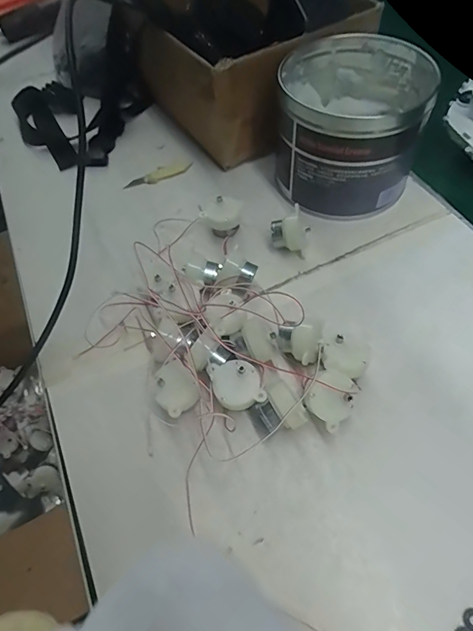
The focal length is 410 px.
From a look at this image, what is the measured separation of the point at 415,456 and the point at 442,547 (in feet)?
0.171

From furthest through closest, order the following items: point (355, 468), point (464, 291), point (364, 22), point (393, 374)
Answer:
point (364, 22)
point (464, 291)
point (393, 374)
point (355, 468)

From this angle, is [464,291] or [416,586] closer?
[416,586]

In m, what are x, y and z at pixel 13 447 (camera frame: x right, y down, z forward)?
(-0.324, 0.192, 0.592)

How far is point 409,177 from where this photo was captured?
0.404 metres

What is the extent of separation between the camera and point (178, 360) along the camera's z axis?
28.5 cm

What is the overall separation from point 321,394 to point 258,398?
0.041 m

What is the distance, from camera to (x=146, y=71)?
0.465 m

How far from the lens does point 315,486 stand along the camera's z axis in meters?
0.258

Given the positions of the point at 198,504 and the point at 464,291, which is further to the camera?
the point at 464,291

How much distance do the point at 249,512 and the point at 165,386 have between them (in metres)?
0.096

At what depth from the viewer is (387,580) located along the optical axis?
0.229 m

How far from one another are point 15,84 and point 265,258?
1.484ft

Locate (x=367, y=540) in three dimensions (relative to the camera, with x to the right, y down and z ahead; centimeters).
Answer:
(7.7, 13.3, 24.0)

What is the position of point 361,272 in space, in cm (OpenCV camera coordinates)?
(10.7, -3.7, 35.0)

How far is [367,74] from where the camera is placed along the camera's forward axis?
393 millimetres

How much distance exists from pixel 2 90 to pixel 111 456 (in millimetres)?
528

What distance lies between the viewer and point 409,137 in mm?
333

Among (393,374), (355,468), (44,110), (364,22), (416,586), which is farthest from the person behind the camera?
(44,110)

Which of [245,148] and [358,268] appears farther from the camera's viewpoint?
[245,148]

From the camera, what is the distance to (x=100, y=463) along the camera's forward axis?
0.879 feet

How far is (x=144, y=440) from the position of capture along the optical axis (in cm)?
27.6

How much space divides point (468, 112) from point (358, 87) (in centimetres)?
11.5
